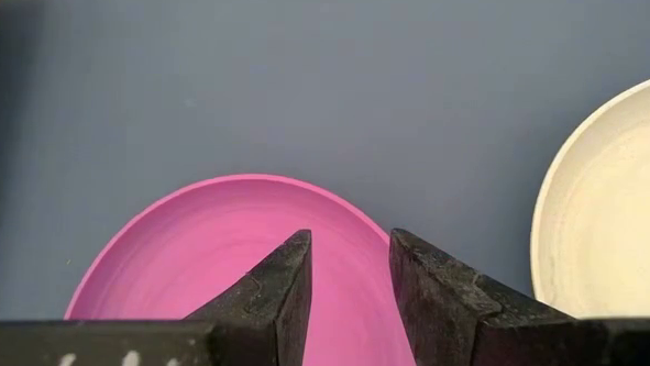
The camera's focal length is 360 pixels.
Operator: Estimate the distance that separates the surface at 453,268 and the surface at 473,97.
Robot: about 6.0 in
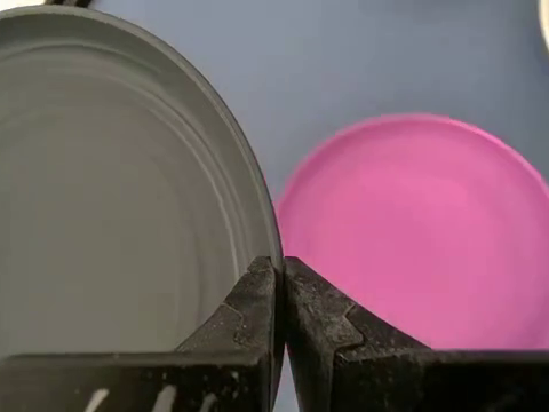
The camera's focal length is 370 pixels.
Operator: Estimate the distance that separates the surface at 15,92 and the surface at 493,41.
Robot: about 11.0 in
